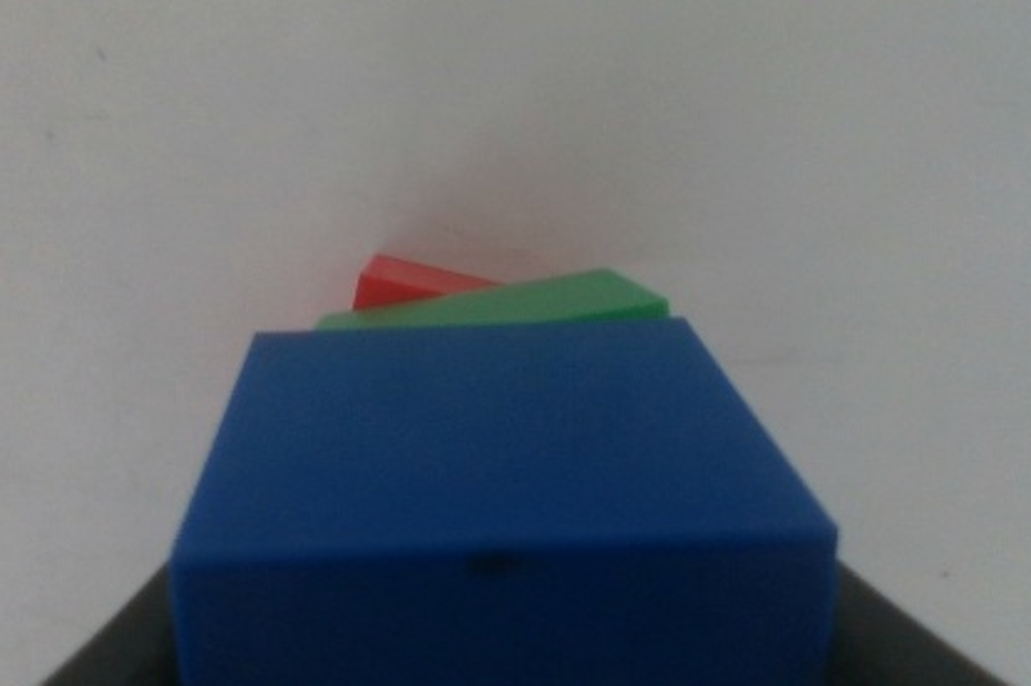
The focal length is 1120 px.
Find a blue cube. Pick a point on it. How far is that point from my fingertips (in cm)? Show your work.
Where the fingertips would meet: at (503, 626), depth ≈ 11.9 cm
Blue cube: at (503, 570), depth ≈ 9.3 cm
Forward = object depth - fingertip depth = 9.3 - 11.9 = -2.6 cm
Right of the fingertips ≈ -0.1 cm
Down from the fingertips ≈ -1.2 cm
Straight-line distance = √(forward² + right² + down²) = √((-2.6)² + (-0.1)² + (-1.2)²) = 2.9 cm
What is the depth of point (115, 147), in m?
0.239
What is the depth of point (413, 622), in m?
0.093
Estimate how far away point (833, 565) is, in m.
0.099
